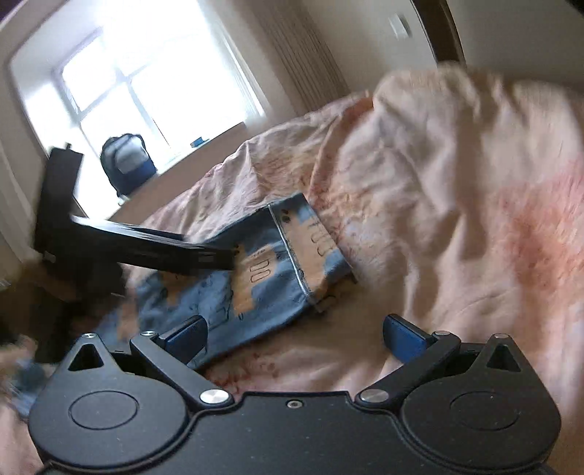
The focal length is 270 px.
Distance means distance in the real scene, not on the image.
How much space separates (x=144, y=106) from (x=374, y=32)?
207.5cm

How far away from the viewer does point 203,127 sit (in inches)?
85.96

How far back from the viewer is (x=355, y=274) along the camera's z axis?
16.4 centimetres

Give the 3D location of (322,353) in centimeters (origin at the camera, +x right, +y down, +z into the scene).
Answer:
(1.4, 5.8, 13.8)

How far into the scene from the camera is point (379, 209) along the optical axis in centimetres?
19.6

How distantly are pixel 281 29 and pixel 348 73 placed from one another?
0.508m

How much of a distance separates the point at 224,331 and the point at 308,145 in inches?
11.91

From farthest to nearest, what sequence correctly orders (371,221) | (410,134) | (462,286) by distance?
(410,134) > (371,221) > (462,286)

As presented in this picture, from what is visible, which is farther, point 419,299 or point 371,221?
point 371,221

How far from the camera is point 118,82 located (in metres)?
1.810

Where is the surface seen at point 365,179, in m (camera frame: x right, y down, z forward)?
(0.064, -0.061, 0.239)

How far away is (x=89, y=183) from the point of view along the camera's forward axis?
5.820ft

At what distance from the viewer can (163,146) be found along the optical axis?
2156 mm

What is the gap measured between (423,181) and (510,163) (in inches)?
3.63

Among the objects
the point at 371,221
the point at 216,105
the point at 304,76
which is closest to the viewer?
the point at 371,221

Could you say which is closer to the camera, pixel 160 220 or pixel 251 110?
pixel 160 220

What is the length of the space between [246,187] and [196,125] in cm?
224.2

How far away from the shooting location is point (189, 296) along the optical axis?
0.234m

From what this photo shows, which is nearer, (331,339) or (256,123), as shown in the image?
(331,339)

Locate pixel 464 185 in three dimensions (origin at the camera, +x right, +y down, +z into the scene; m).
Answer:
(0.132, -0.047, 0.180)

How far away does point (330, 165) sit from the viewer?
0.973 feet

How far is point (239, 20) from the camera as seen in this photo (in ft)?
3.947

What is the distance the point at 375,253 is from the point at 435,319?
0.061 metres
